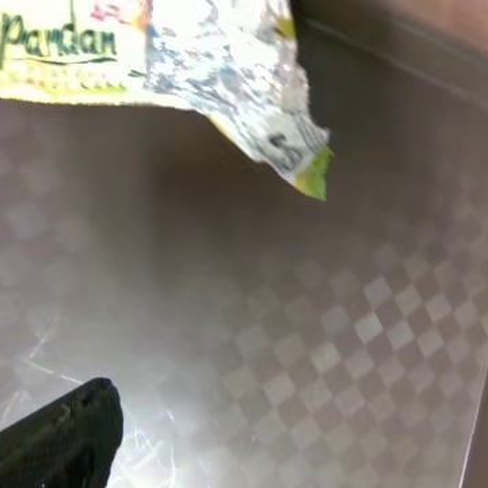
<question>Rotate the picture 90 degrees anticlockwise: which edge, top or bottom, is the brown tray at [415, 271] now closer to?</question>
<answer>top</answer>
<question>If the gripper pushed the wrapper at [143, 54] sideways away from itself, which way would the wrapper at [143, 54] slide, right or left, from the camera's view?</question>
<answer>left</answer>
